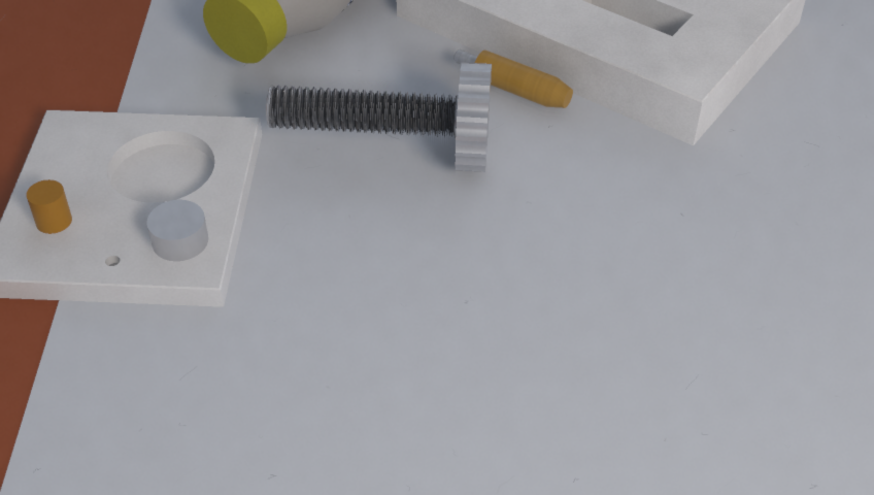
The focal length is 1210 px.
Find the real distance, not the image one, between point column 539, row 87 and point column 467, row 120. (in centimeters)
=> 6
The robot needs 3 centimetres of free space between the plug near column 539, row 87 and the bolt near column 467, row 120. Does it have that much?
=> No.
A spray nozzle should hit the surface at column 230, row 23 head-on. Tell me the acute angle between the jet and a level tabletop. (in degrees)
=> 0
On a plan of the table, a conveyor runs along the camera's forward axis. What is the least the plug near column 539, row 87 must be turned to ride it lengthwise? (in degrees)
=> 58
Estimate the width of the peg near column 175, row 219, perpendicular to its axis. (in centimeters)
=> 2
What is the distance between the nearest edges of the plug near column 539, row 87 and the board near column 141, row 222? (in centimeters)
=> 8
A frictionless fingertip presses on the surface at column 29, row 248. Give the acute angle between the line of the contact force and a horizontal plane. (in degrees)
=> 90
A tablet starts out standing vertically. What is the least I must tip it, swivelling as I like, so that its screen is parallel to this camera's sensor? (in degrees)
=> 46
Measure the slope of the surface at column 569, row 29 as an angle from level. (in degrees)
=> 0
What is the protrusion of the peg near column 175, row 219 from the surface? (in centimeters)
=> 1
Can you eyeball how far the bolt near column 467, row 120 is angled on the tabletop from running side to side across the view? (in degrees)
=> 4
